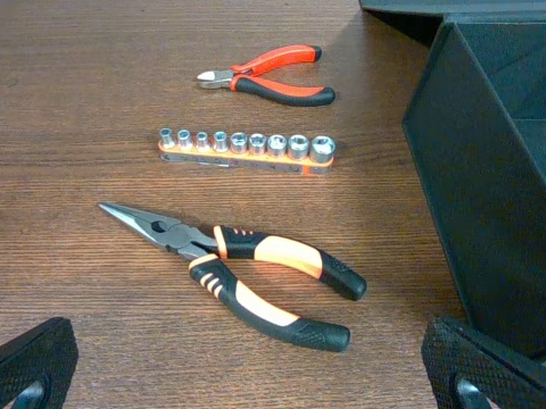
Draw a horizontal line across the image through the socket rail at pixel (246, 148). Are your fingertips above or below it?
below
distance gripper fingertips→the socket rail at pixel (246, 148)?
17 cm
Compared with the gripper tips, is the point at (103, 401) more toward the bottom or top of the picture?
bottom
